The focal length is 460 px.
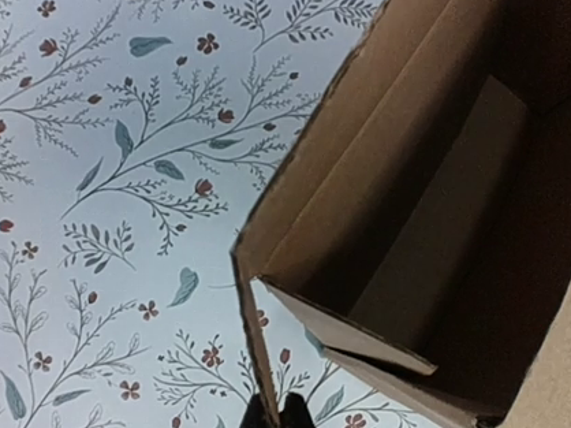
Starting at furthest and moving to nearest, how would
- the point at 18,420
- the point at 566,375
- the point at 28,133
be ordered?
the point at 28,133, the point at 18,420, the point at 566,375

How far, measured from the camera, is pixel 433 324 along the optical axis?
28.1cm

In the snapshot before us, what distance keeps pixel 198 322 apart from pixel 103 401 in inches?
3.33

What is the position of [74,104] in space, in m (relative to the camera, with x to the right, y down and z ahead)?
(-0.153, -0.077, 0.306)

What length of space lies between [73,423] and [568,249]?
0.30 metres

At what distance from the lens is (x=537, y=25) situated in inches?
10.10

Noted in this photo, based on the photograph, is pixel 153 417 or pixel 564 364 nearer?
pixel 564 364

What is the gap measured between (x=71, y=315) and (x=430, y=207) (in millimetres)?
246

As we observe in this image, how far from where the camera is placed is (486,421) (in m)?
0.12

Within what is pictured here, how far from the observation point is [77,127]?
0.30m

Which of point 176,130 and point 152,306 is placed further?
point 176,130

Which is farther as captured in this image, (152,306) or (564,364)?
(152,306)

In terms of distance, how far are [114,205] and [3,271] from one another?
9.3 cm

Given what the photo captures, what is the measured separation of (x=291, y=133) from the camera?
0.32 meters

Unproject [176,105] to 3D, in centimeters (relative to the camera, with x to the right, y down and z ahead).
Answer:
(-7.6, -7.5, 31.4)

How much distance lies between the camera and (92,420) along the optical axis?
0.27 meters

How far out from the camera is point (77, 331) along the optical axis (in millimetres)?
279

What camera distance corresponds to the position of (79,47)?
31.5cm

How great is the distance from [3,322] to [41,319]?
0.03m

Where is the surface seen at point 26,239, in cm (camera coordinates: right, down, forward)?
(-17.7, 2.1, 28.5)

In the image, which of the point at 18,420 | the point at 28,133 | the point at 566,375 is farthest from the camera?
the point at 28,133

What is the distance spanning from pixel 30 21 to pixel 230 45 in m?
0.17

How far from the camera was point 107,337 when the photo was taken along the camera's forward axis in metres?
0.28
